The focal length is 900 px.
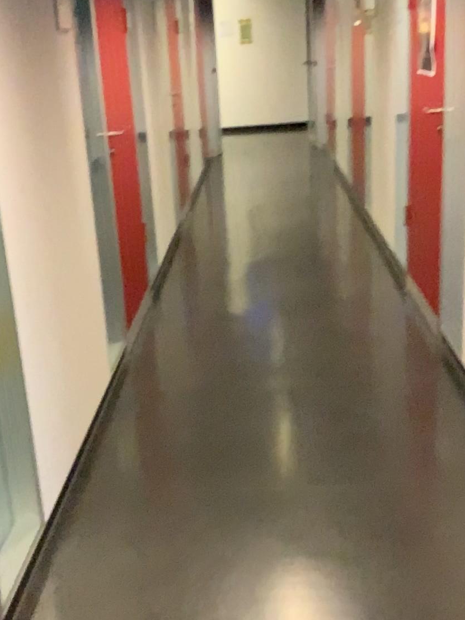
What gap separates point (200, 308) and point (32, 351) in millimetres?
2370

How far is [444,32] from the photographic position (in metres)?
3.50

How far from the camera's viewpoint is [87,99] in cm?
390

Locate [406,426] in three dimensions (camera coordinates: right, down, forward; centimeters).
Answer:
(66, 44, 340)

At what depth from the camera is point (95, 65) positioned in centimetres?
398

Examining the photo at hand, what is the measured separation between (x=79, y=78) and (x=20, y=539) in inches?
80.4

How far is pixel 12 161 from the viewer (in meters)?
2.57

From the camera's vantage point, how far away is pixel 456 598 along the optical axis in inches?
92.5

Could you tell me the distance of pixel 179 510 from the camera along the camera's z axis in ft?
9.41

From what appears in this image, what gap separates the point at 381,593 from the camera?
2378mm

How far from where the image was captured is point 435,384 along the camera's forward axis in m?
3.79

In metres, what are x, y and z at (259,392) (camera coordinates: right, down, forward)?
(0.11, 0.35, 3.81)

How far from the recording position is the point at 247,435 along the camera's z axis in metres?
3.41

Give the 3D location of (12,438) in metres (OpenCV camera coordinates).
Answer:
(-0.63, 0.37, 2.54)

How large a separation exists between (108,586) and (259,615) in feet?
1.48
